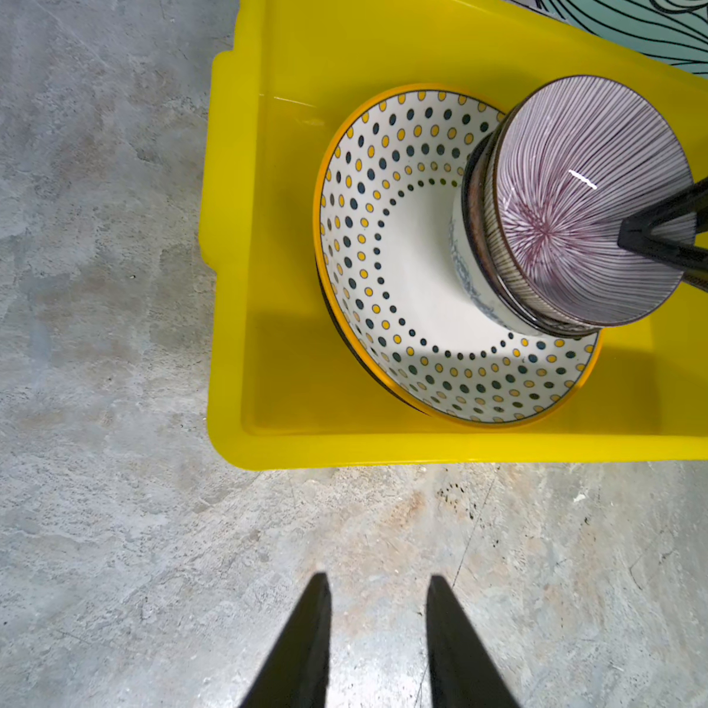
Tell me the sideways distance I'd have to cover to line up with the dotted plate at pixel <465, 370>. No need to be exact. Answer in a sentence.
The lateral offset of the dotted plate at pixel <465, 370> from the gripper fingertips is 6 centimeters to the right.
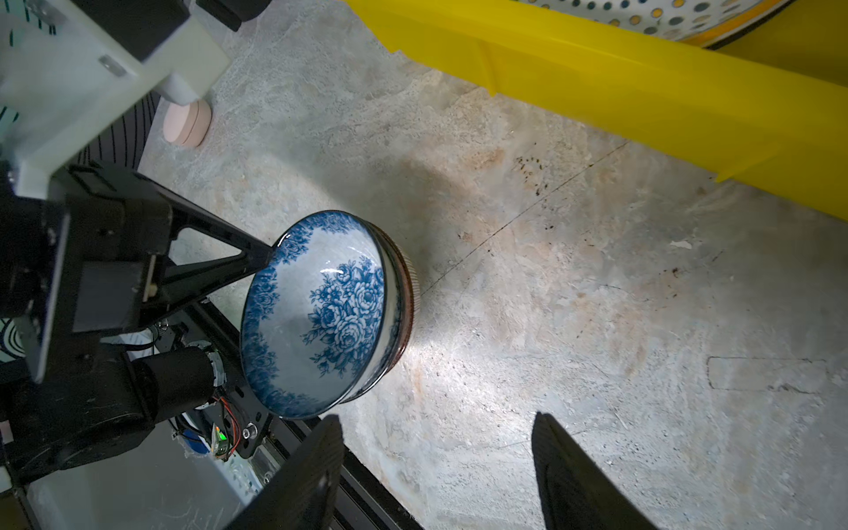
Tell me the sideways distance I'd have to cover to line up with the blue floral bowl at pixel <328, 306>. No need to be exact. Answer in a sentence.
The lateral offset of the blue floral bowl at pixel <328, 306> from the gripper fingertips is 8 centimeters to the left.
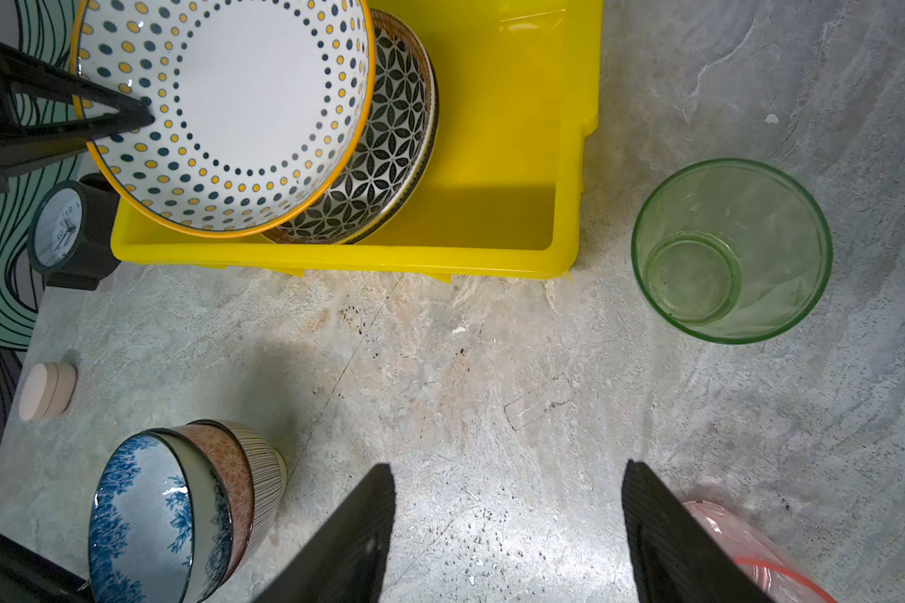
Tell me the sideways distance I'd have to cover to line up with the blue floral bowl at pixel <158, 521>. No need to be exact. Answer in a sentence.
The lateral offset of the blue floral bowl at pixel <158, 521> from the gripper fingertips is 27 centimeters to the left.
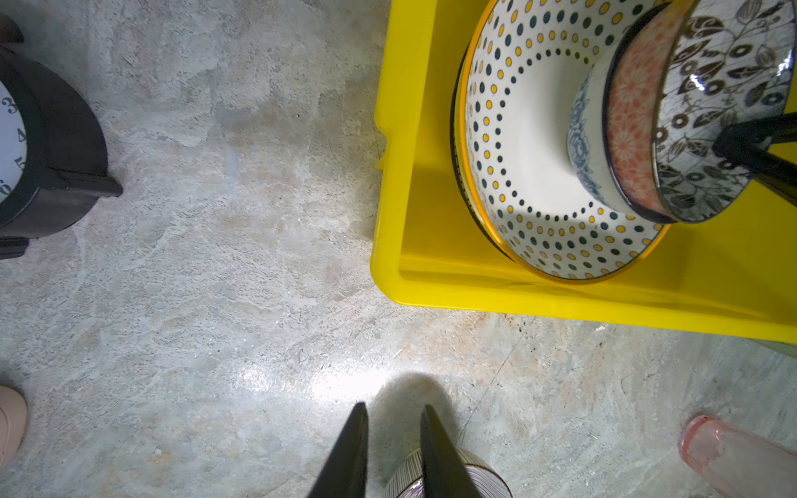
Tell me the sideways distance I'd have to cover to line up with the dotted plate at pixel <538, 42>. No need to be exact. Answer in a sentence.
The lateral offset of the dotted plate at pixel <538, 42> from the gripper fingertips is 11 centimeters to the right.
